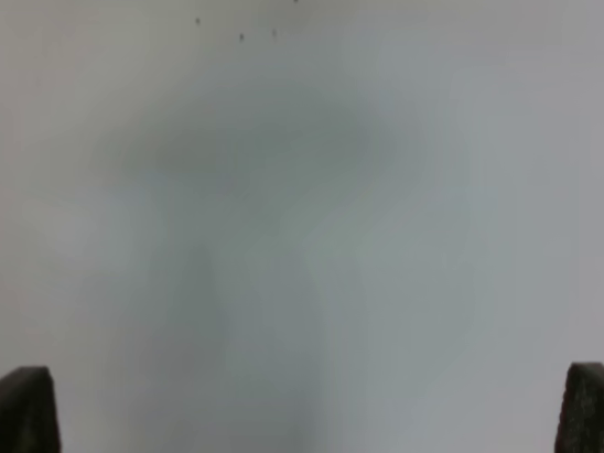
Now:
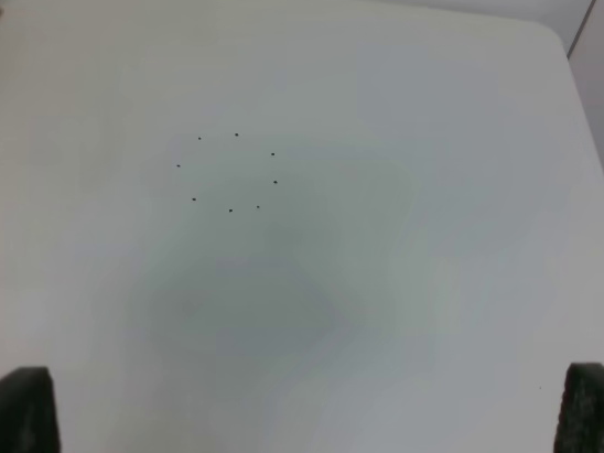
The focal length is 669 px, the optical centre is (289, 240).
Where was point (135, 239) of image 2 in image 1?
[124, 75]
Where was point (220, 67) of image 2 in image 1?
out of view
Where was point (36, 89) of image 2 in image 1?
out of view
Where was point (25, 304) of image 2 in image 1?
[3, 153]
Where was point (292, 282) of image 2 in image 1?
[306, 131]
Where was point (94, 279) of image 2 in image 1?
[79, 124]
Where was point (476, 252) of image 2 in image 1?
[522, 96]
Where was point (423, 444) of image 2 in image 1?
[444, 318]
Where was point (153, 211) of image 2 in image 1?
[144, 39]
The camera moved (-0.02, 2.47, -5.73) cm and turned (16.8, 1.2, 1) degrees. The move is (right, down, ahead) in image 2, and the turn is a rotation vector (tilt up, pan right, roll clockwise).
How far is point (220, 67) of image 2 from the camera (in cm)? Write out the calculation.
Match in image 1: out of view, so can't triangulate
Depth by eye ≈ 61.6 cm
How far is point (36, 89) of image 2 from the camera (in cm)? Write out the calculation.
Match in image 1: out of view, so can't triangulate
Depth by eye ≈ 57.1 cm
